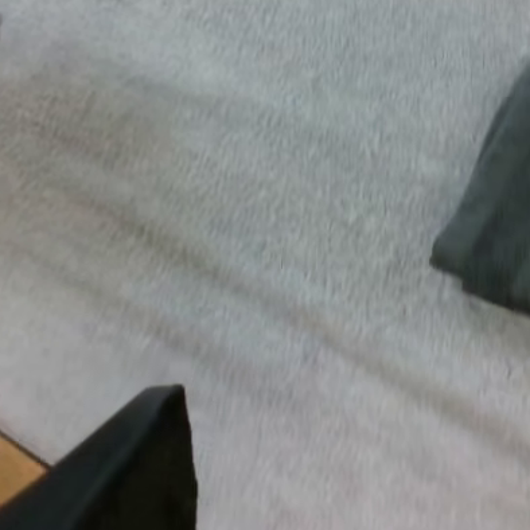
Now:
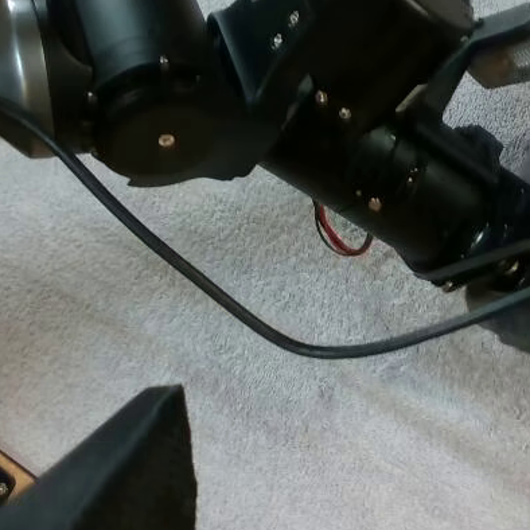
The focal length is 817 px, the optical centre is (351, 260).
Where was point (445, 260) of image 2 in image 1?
moved
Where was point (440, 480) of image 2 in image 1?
[428, 442]
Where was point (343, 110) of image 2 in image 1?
moved
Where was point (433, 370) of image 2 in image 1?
[421, 331]
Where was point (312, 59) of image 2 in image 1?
moved
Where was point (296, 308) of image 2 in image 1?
[278, 268]
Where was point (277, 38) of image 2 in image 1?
moved
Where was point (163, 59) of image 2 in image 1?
moved
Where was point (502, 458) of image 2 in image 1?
[491, 418]
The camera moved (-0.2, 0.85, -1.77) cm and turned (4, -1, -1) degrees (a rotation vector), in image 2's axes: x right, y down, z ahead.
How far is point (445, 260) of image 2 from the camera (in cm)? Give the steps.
Same point in image 1: it moved, so can't triangulate
Depth ≈ 37.3 cm
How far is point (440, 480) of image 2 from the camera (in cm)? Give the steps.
Same point in image 1: (428, 442)
Lens distortion: small
Without the rotation = (428, 442) rotated by (-4, 1, 1) degrees = (440, 505)
Disparity in y = 505 − 480 = 25 px
Pixels from centre = 505 − 260 = 245 px
Depth = (focal length × move down − pixels from centre × move ahead) / disparity = (817 × 0.85 − 245 × (-1.77)) / 25 = (694.45 − (-433.65)) / 25 = 1128.1 / 25 = 45.1 cm
